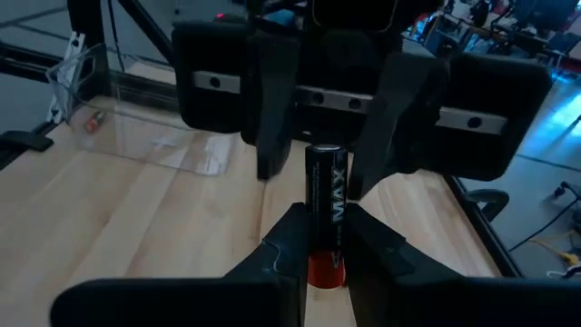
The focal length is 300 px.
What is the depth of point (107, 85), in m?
0.533
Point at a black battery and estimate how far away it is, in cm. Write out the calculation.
Pixel: (325, 157)
Opposite edges: (326, 145), (326, 250)
Size in pixels = 250 - 145 = 105 px
Actual size: about 3.4 cm
Depth = focal length * actual size / size in pixels = 300 * 3.4 / 105 = 9.7 cm
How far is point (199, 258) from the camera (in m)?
0.347
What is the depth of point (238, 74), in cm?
16.0
